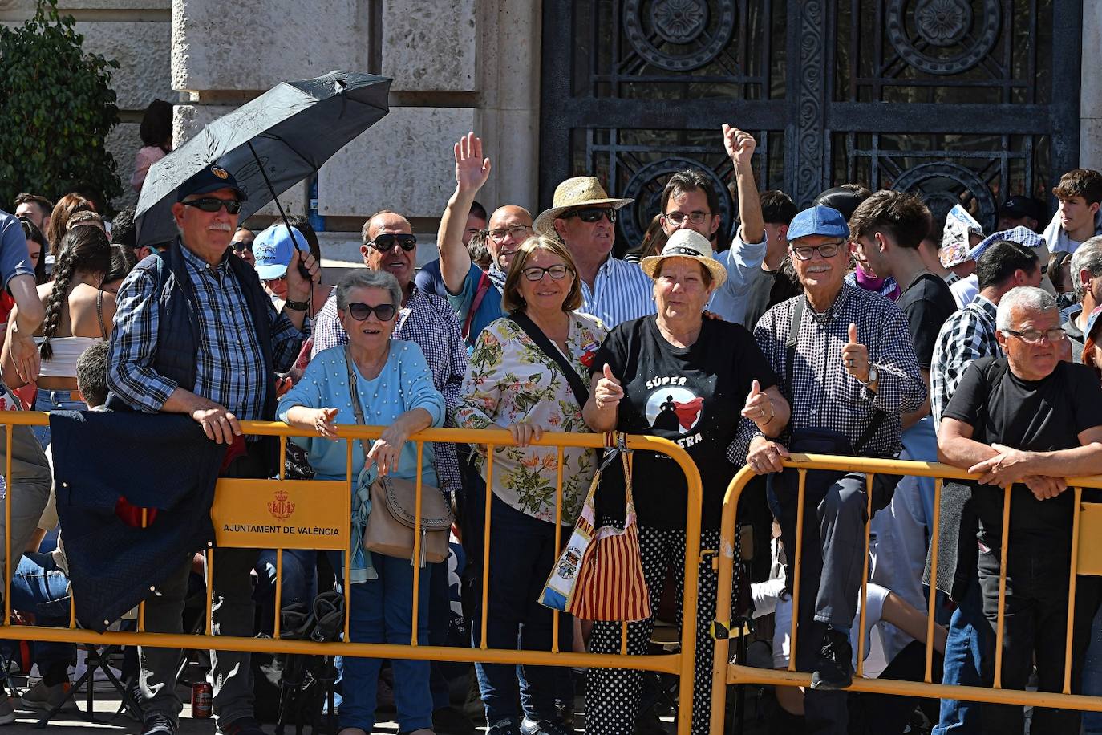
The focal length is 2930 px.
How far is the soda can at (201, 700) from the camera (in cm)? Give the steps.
Opposite edges: (201, 681), (201, 719)
True size ≈ 14.8 cm
Apparent size = 719 − 681 = 38 px
Depth = focal length × true size / apparent size = 2930 × 14.8 / 38 = 1141.2 cm
